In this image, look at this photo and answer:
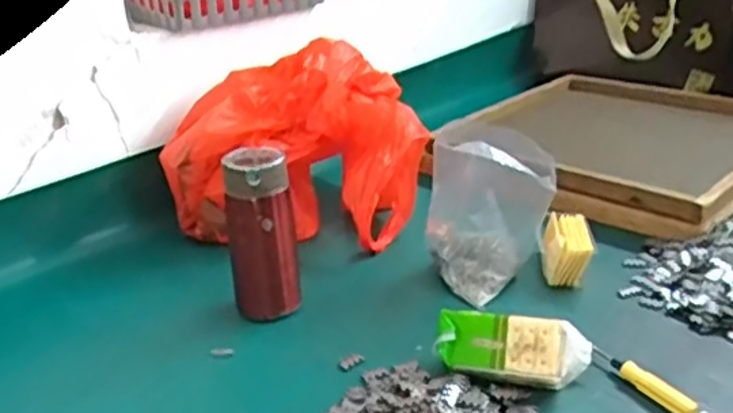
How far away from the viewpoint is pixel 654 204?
82.3 cm

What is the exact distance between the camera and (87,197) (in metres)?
0.867

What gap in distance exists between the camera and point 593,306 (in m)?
0.736

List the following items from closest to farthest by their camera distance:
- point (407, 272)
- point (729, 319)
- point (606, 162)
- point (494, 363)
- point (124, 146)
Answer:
point (494, 363)
point (729, 319)
point (407, 272)
point (124, 146)
point (606, 162)

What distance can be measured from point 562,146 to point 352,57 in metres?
0.569

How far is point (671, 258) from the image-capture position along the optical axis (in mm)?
772

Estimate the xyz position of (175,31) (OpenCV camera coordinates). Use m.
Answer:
(-0.229, -0.209, 0.905)

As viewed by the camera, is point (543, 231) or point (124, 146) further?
point (124, 146)

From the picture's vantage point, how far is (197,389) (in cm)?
65.0

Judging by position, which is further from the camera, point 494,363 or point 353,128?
point 353,128

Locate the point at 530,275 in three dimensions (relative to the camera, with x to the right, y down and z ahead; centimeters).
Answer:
(16.8, 7.0, 77.4)

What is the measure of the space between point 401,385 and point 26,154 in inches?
19.26

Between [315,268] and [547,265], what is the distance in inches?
9.81

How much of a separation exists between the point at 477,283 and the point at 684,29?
0.741 m

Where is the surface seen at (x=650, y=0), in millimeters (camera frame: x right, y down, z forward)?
(466, -337, 1235)

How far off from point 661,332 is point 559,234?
0.144 meters

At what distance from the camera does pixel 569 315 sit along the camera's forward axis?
28.80 inches

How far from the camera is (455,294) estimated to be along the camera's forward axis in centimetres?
75.8

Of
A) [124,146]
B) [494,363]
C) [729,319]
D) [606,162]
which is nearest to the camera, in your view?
[494,363]

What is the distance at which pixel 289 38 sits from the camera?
1017mm

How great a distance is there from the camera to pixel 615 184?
844mm

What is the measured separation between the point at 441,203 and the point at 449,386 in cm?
23.1

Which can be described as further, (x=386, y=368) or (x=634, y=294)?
(x=634, y=294)
